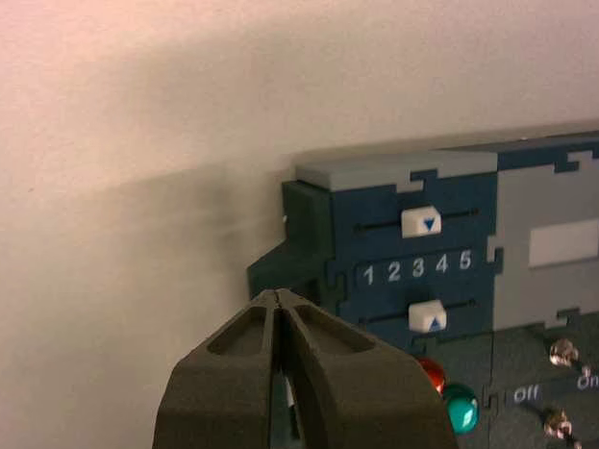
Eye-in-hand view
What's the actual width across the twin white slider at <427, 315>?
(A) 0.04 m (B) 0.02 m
(B)
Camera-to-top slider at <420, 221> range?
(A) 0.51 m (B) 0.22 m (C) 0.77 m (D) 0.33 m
(B)
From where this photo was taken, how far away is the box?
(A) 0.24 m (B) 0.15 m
(A)
